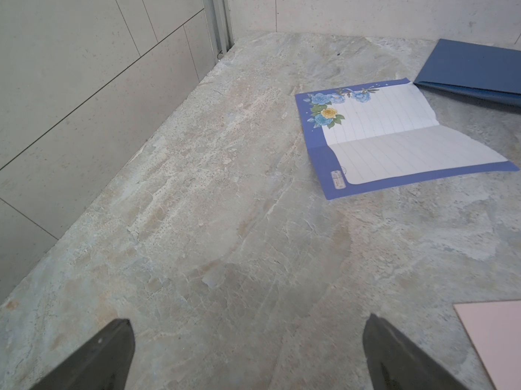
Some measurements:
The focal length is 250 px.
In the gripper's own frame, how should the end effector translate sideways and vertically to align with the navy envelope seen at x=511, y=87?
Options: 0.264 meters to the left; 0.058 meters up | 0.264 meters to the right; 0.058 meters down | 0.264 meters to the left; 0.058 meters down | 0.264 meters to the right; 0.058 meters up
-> 0.264 meters to the right; 0.058 meters up
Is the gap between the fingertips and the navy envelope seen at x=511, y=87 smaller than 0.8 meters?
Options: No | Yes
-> Yes
